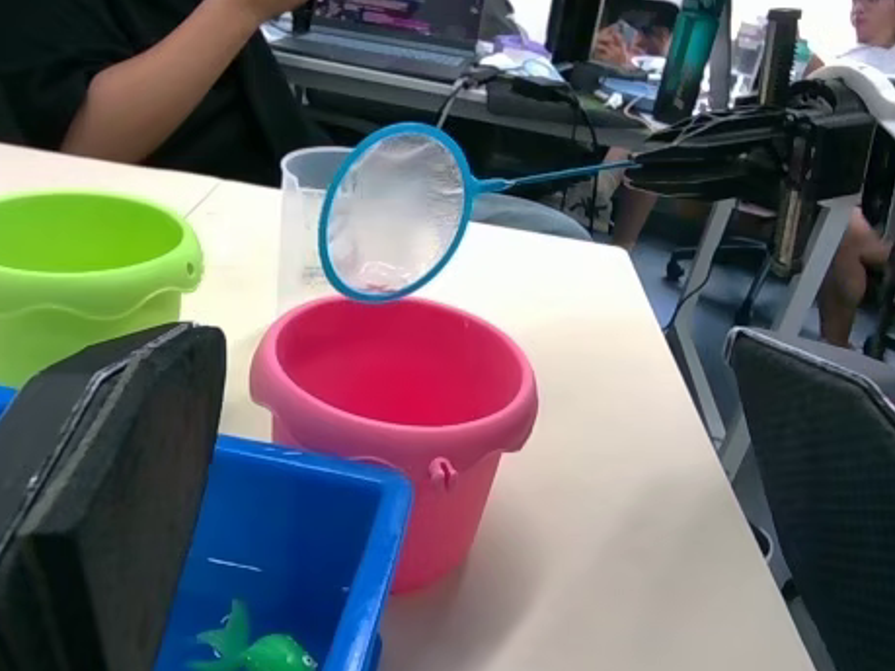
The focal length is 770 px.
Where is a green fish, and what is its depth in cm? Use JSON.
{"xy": [273, 660], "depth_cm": 25.1}
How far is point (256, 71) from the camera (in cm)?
100.8
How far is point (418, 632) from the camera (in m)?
0.30
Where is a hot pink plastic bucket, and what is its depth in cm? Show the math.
Position in the image: (412, 355)
Edges: (322, 300), (484, 505)
Size in the image = √((484 - 322)² + (505 - 300)²) = 261 px
Physical size ≈ 11.5 cm
Depth = focal length · physical size / size in the image = 770 · 11.5 / 261 = 33.9 cm
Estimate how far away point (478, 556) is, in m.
0.35
